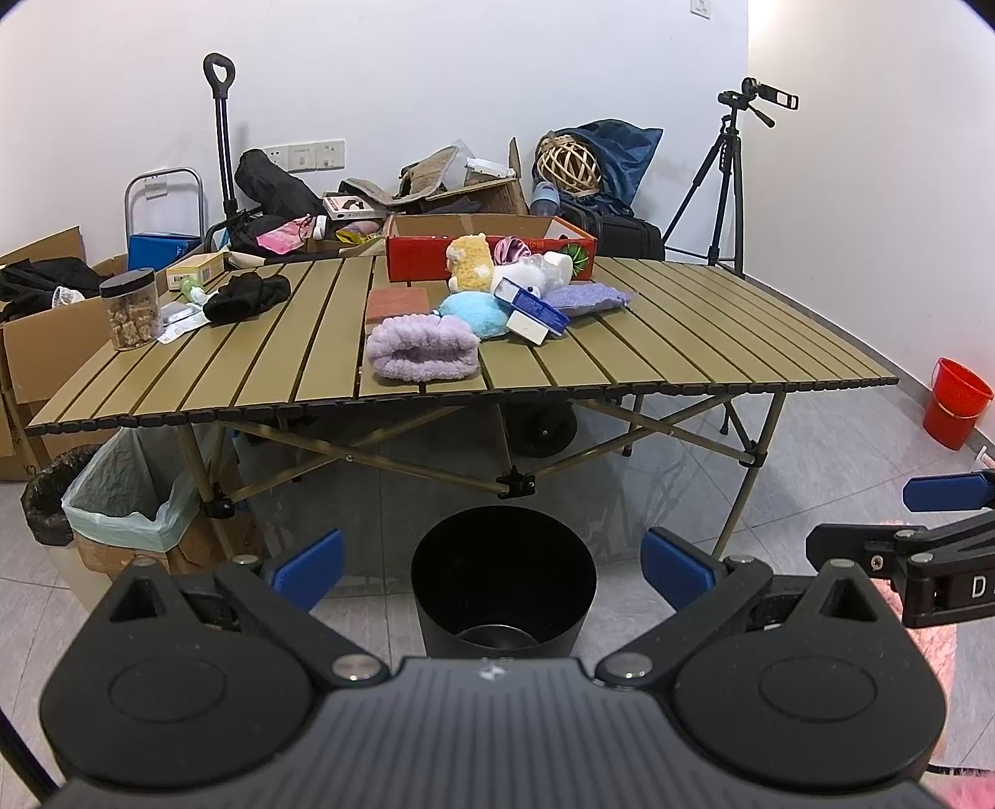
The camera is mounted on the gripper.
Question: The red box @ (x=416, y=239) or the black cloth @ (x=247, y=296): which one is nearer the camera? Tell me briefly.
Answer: Looks like the black cloth.

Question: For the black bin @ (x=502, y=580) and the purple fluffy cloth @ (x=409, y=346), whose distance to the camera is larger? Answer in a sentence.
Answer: The black bin is further.

